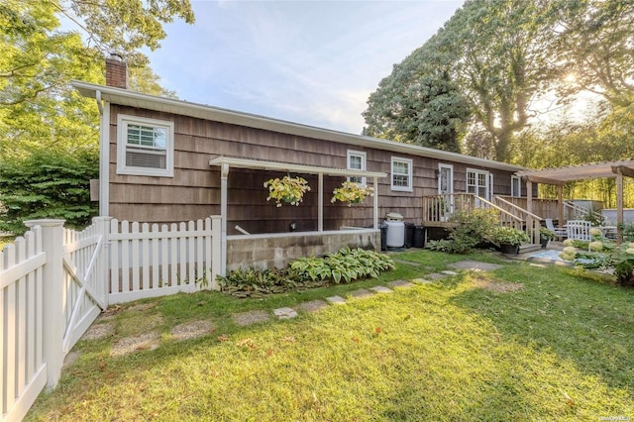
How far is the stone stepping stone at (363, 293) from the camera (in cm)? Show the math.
Endpoints: (350, 294), (372, 292)
True span: about 34.1 cm
Span in pixels = sqrt((372 - 350)^2 + (294 - 292)^2) = 22 px
Focal length: about 270 px
Distance = focal length * true span / span in pixels = 270 * 34.1 / 22 = 418.5 cm
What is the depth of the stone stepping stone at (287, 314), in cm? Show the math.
Endpoints: (274, 314), (297, 312)
True span: about 28.8 cm
Span in pixels = sqrt((297 - 274)^2 + (314 - 312)^2) = 23 px
Distance = focal length * true span / span in pixels = 270 * 28.8 / 23 = 338.1 cm
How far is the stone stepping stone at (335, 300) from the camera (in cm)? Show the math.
Endpoints: (326, 300), (345, 300)
True span: about 27.3 cm
Span in pixels = 345 - 326 = 19 px
Distance = focal length * true span / span in pixels = 270 * 27.3 / 19 = 387.9 cm
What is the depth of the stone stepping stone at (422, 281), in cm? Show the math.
Endpoints: (411, 280), (431, 282)
True span: about 33.9 cm
Span in pixels = sqrt((431 - 411)^2 + (282 - 280)^2) = 20 px
Distance = focal length * true span / span in pixels = 270 * 33.9 / 20 = 457.6 cm
